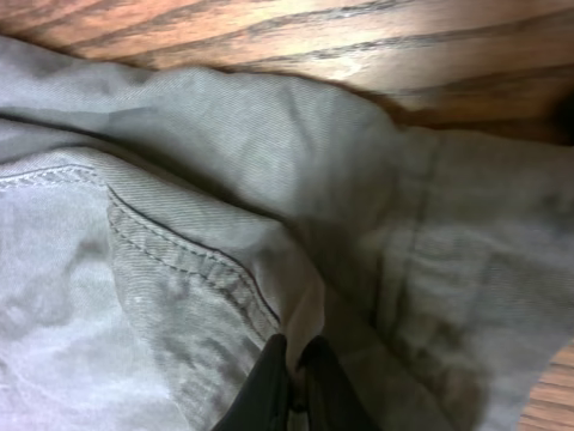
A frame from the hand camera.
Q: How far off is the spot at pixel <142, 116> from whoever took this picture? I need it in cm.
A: 12.2 centimeters, roughly.
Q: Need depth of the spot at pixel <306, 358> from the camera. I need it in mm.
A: Approximately 79 millimeters.
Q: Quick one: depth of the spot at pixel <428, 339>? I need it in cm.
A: I'd say 11.9 centimeters.
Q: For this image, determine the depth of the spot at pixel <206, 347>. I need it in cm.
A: Roughly 15.1 centimeters.
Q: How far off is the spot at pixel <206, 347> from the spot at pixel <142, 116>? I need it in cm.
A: Straight line: 8.8 centimeters.
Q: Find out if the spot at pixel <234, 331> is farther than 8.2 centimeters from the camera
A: Yes
